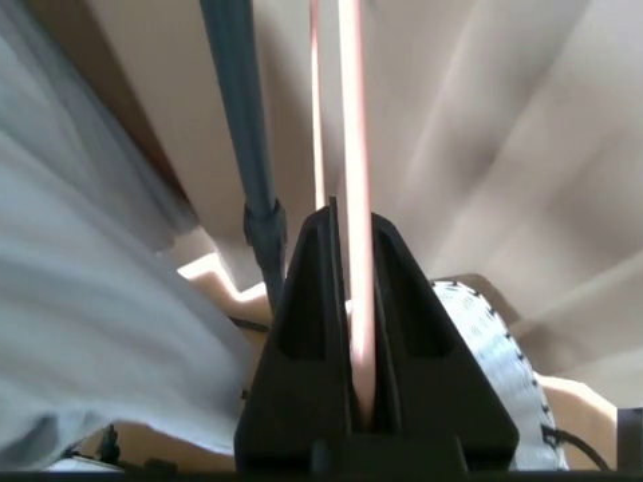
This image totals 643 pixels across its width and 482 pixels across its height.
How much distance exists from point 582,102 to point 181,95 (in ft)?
1.244

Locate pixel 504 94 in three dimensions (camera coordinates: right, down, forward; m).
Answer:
(0.142, -0.114, 0.335)

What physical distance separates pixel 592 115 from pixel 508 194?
0.128 metres

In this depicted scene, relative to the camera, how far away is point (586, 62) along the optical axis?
0.291m

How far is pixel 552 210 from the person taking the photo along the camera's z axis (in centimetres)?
45.2

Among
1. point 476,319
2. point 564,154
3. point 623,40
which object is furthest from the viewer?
point 476,319

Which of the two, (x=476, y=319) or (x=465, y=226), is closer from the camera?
(x=465, y=226)

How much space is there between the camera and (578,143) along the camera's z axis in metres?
0.360

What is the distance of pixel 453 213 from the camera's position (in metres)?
0.508

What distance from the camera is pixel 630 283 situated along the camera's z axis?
539mm

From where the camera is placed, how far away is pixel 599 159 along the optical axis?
0.370 m

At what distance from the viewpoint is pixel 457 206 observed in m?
0.495

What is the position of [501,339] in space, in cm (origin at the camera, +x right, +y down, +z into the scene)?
(27.6, 15.1, 66.3)

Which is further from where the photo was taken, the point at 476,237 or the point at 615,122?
the point at 476,237

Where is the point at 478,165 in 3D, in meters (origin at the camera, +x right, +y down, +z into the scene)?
(0.152, -0.073, 0.419)

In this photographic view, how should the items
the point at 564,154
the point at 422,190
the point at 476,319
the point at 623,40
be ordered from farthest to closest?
the point at 476,319 → the point at 422,190 → the point at 564,154 → the point at 623,40

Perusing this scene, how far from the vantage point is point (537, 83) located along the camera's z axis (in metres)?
0.317

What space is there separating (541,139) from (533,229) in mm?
156

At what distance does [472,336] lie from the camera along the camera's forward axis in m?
0.738

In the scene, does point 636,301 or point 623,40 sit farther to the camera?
point 636,301

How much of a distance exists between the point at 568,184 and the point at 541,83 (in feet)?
0.431

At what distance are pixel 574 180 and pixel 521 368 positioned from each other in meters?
0.345
